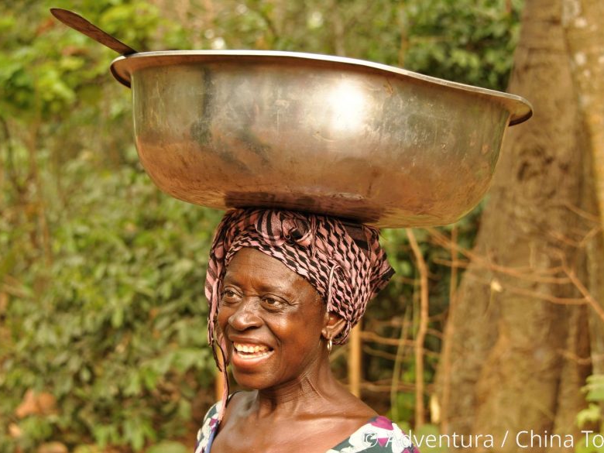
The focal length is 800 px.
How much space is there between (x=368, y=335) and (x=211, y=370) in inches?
38.4

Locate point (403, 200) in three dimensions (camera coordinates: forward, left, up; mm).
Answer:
(1637, -206, 52)

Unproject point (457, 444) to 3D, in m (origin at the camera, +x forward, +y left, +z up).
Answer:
(3.88, -0.75, -1.06)

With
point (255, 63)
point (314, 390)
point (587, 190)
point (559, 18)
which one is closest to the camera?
point (255, 63)

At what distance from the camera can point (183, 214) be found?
15.9 ft

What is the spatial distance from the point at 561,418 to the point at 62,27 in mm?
3895

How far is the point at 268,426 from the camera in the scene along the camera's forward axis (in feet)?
6.10

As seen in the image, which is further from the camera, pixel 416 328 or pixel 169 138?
pixel 416 328

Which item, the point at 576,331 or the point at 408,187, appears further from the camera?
the point at 576,331

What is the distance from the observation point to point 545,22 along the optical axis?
4033 mm

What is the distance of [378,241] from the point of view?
6.40 feet

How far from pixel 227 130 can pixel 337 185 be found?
0.77 feet

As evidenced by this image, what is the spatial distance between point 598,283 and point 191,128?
2132mm

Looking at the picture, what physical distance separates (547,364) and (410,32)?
2.86 m

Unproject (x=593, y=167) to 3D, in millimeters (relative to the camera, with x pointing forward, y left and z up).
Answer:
(3112, -1133, 229)

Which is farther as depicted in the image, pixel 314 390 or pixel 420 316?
pixel 420 316

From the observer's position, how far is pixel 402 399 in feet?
17.4

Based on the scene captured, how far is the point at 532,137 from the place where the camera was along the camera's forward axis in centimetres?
396

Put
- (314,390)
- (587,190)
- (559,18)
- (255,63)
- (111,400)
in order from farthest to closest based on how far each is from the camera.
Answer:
(111,400) > (559,18) > (587,190) > (314,390) > (255,63)

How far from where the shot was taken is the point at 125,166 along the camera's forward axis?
581 centimetres

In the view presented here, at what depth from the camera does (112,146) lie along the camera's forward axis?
19.7 feet

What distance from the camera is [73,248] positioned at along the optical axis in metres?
4.71

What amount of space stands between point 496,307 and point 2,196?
398cm
